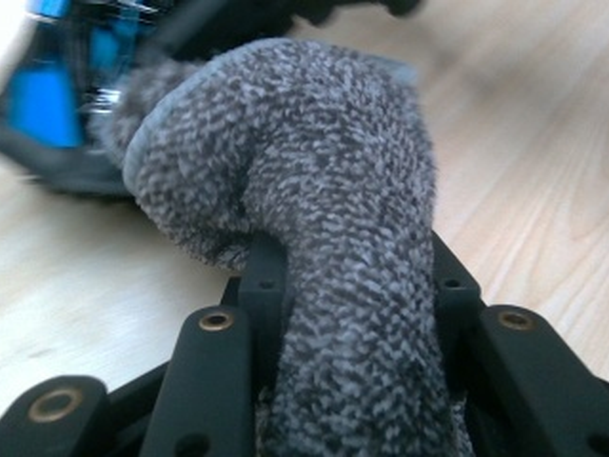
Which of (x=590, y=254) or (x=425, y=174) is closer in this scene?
(x=425, y=174)

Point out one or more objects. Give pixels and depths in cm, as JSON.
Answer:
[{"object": "car", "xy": [52, 96], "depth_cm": 11.3}, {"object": "cloth", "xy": [318, 191], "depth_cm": 7.2}]

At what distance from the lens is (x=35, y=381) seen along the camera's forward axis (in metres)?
0.111

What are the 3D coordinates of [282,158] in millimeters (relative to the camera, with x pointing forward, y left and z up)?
(75, 4, 13)

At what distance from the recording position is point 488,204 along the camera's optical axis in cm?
17.0

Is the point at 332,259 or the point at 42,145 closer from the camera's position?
the point at 332,259

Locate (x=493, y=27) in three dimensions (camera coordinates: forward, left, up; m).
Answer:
(0.220, -0.101, 0.107)

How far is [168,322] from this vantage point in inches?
4.90

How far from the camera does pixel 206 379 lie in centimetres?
5.6

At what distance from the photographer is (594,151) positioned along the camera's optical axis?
198mm

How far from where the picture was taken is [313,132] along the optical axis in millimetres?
75

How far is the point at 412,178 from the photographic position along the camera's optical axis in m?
0.078

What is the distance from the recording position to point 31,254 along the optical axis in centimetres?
12.3

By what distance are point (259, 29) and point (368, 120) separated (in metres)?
0.037

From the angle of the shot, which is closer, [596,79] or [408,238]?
[408,238]

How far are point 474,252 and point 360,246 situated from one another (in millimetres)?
108

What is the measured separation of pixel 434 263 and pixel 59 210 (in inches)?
4.56

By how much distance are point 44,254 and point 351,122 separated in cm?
10.3
